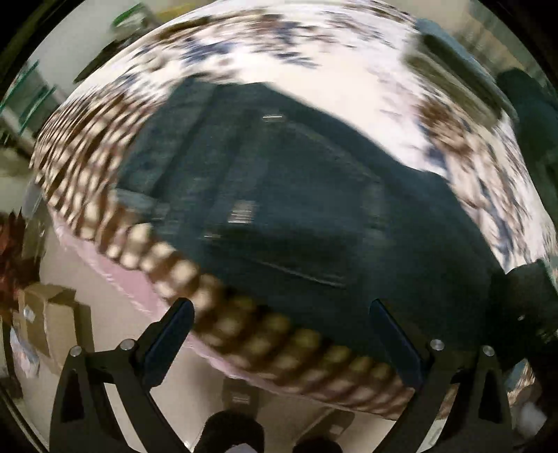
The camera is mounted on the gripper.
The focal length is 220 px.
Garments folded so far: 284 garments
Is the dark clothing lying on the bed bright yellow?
No, it's dark blue-green.
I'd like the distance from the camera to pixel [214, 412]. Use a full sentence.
Pixel [214, 412] appears at a camera distance of 50.5 cm.
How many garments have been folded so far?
284 garments have been folded so far.
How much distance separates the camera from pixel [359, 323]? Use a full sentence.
Pixel [359, 323] has a depth from the camera of 14.9 cm.
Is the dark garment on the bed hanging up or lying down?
It is lying down on top of the bed.
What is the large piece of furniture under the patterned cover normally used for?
It is a bed, which is normally used for sleeping or resting.
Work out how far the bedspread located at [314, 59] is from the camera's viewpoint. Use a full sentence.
The camera sees the bedspread located at [314, 59] at a depth of 24.5 cm.
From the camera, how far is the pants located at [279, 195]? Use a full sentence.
The pants located at [279, 195] is at a depth of 15.9 cm.
